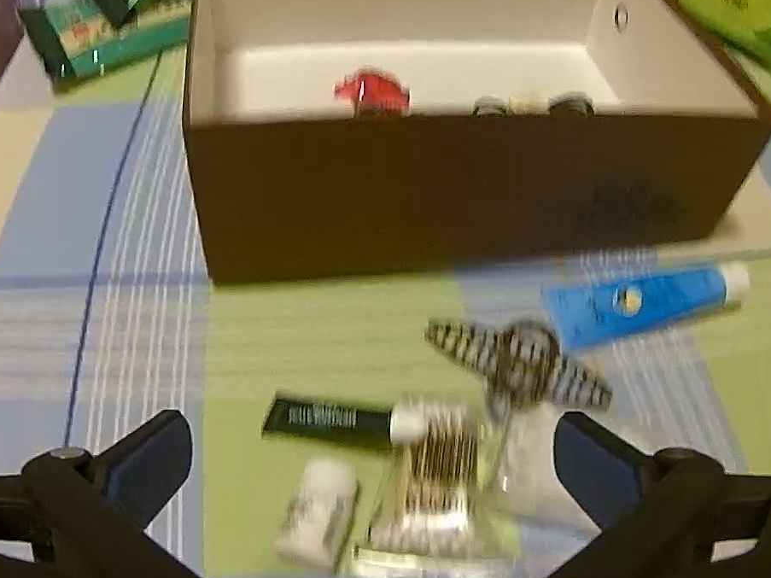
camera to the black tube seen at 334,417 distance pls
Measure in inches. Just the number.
11.7
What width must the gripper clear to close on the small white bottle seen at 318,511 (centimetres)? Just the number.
2.8
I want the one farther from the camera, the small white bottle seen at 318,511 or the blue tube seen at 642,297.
blue tube
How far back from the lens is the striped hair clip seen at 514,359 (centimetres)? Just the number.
30.5
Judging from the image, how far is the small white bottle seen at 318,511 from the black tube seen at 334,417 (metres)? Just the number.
0.051
